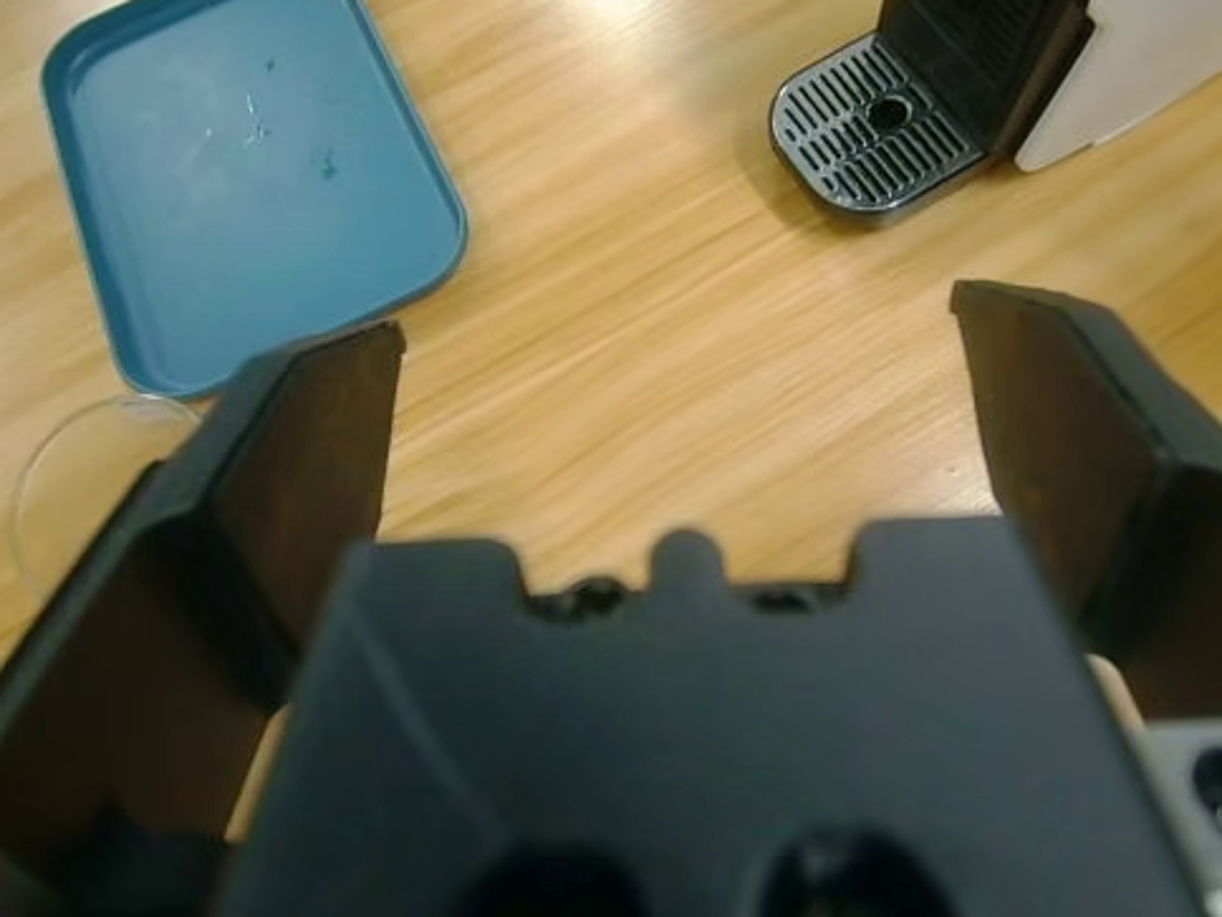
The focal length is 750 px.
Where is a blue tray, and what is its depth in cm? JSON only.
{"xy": [261, 193], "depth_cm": 37.0}
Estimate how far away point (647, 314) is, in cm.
34.2
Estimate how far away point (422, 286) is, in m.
0.340
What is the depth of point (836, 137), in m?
0.341
